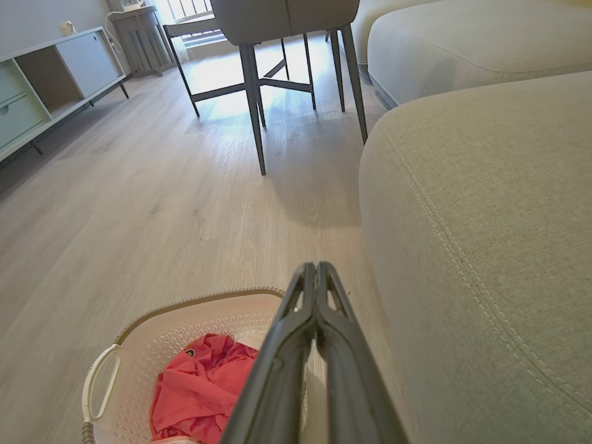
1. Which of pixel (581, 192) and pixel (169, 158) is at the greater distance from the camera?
pixel (169, 158)
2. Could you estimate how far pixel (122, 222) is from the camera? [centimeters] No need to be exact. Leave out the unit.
105
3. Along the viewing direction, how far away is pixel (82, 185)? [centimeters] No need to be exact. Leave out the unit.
137
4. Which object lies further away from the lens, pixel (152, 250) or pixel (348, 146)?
pixel (348, 146)
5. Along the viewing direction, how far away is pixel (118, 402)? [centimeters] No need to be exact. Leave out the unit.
45
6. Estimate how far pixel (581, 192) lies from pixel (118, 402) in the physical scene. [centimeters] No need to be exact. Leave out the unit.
61
